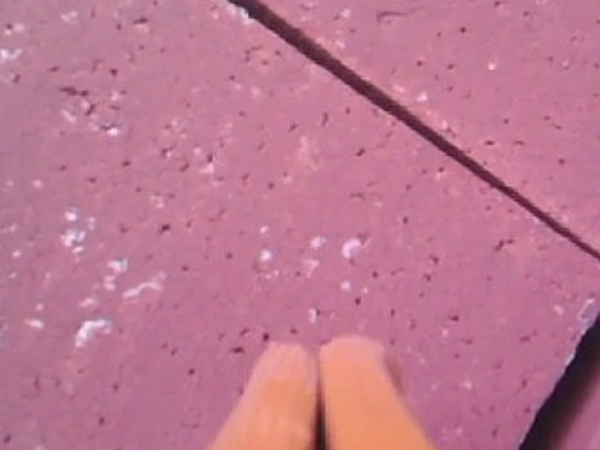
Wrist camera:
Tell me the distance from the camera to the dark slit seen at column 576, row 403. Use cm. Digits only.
18.8
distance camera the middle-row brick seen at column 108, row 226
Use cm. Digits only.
18.0
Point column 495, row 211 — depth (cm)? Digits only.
18.8
